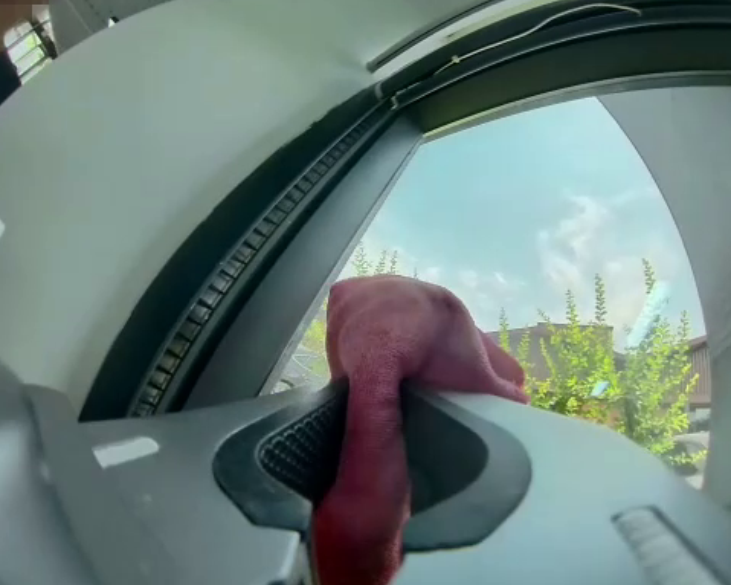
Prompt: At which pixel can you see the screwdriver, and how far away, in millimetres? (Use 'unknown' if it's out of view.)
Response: unknown

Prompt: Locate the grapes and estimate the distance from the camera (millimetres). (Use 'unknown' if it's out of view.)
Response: unknown

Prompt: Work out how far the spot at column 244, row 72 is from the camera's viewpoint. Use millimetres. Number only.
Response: 181

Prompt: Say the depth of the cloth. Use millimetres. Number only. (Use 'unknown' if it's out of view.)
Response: 98

